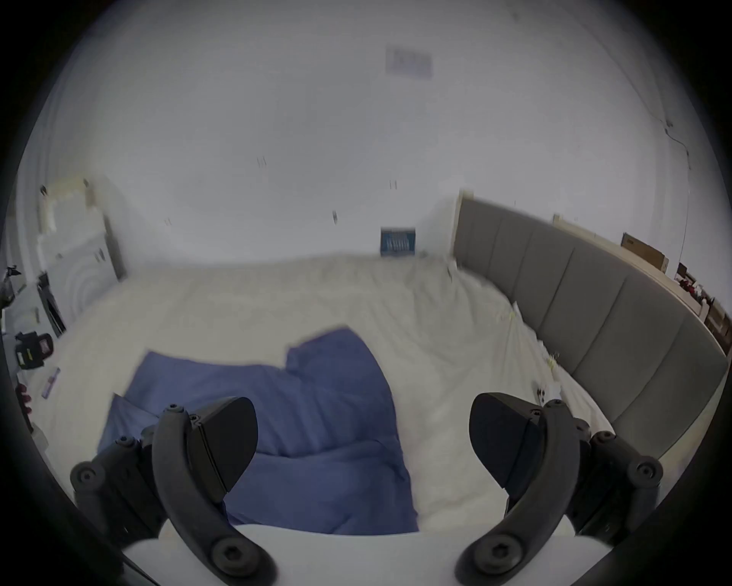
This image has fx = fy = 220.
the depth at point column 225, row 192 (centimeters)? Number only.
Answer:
82.2
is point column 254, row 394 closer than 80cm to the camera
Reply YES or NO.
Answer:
YES
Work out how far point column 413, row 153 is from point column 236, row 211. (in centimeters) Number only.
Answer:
87.7
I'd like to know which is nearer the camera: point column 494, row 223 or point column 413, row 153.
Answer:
point column 494, row 223
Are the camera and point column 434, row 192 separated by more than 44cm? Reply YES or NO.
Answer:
YES
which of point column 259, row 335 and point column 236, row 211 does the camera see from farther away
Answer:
point column 236, row 211
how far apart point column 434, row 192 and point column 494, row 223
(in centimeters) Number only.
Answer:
39.7
